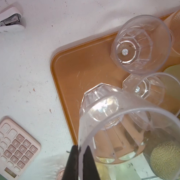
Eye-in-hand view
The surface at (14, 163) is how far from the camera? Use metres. ~0.308m
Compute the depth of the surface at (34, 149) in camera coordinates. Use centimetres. ~30.9cm
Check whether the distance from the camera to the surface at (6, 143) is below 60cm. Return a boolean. true
